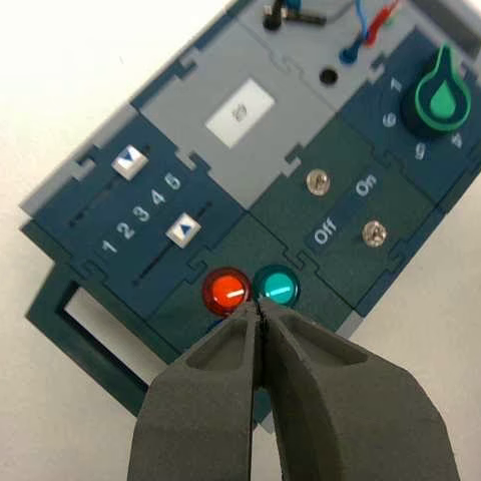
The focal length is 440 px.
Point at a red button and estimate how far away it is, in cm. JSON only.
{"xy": [225, 291], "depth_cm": 27.7}
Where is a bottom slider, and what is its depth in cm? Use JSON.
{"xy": [184, 228], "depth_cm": 28.3}
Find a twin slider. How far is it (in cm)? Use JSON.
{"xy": [128, 162], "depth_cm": 27.3}
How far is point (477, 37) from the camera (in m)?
0.335
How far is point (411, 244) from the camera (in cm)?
30.7
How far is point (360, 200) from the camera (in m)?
0.306
